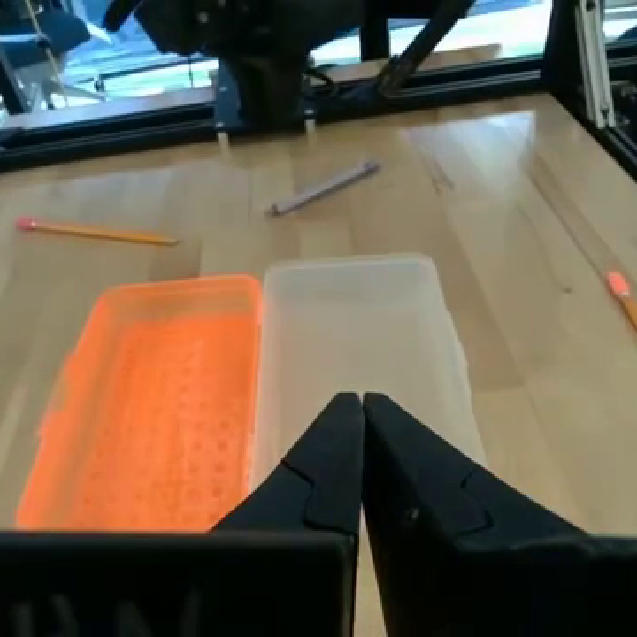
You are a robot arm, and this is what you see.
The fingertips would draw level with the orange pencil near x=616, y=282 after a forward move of 33.9 cm.
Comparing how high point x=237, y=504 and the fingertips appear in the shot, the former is lower.
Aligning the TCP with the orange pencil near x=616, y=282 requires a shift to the right.
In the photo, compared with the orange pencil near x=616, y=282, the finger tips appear lower.
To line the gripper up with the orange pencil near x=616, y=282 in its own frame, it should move 23.1 cm to the right and 6.7 cm down.
